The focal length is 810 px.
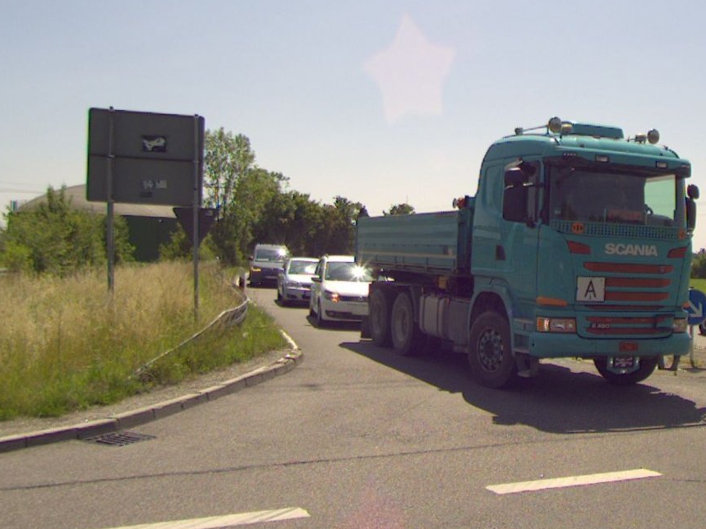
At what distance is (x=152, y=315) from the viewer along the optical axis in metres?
14.7

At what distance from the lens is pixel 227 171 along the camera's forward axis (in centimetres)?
6632

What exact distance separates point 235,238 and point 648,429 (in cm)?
6629

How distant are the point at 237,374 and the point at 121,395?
62.9 inches

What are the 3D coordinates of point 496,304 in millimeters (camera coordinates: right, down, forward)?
(1966, 517, 10885)

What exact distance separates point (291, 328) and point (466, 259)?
645 centimetres

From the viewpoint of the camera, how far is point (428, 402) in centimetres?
940

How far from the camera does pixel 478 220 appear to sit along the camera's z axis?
11197 mm

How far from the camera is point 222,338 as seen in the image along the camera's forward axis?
12489 mm

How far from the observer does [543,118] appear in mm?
10269

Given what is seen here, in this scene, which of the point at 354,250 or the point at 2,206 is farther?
the point at 2,206

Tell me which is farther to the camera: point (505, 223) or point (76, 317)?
point (76, 317)

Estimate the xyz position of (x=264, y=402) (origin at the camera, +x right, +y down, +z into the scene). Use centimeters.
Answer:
(-98, 148, 913)

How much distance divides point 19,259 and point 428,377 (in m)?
29.8

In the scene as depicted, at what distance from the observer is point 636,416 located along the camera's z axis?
8788 millimetres

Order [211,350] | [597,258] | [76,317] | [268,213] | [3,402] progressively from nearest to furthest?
[3,402]
[597,258]
[211,350]
[76,317]
[268,213]

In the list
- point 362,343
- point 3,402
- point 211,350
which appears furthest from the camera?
point 362,343

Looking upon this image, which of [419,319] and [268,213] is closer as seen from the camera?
[419,319]

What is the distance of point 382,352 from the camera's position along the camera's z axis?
44.2 feet

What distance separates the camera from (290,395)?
9.65 meters

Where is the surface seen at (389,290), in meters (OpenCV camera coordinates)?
(0.71, 0.47, 15.15)

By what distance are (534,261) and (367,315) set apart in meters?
6.17

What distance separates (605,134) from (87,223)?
43.0 metres
